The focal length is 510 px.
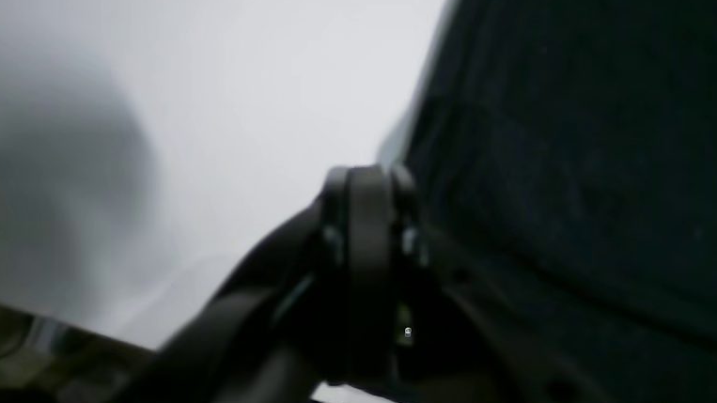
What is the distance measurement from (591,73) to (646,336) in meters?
0.113

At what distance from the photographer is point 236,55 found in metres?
0.217

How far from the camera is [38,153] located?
0.213m

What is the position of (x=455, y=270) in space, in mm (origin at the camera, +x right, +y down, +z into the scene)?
(16, 12, 86)

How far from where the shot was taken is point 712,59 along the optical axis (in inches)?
8.60

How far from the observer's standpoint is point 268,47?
0.217 metres

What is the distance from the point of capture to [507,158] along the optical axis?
0.213 metres

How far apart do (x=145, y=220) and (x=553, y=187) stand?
0.556ft

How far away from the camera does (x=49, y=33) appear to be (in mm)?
219

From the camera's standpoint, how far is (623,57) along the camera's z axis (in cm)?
21.9

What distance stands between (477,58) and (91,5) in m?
0.167

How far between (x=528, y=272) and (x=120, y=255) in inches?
6.58

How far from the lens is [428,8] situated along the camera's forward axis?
21.9 centimetres

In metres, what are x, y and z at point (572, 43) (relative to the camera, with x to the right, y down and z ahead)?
(0.092, -0.068, 0.219)

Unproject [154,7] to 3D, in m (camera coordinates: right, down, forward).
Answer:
(-0.087, -0.083, 0.219)

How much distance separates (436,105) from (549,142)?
5.0 centimetres

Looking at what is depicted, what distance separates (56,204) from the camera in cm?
21.1
